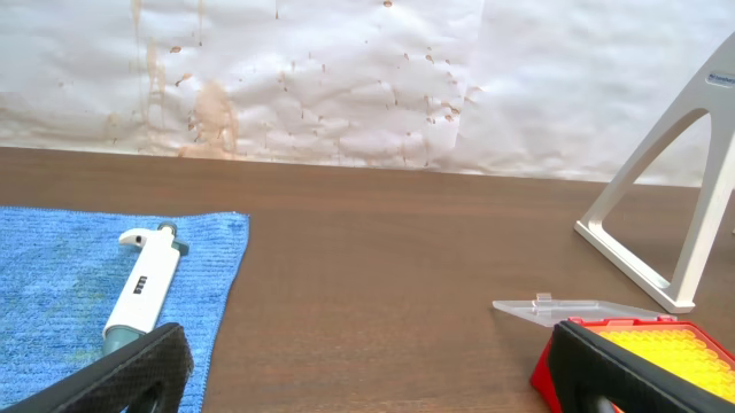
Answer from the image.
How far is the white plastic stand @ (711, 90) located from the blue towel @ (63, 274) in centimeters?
63 centimetres
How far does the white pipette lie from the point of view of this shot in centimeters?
28 centimetres
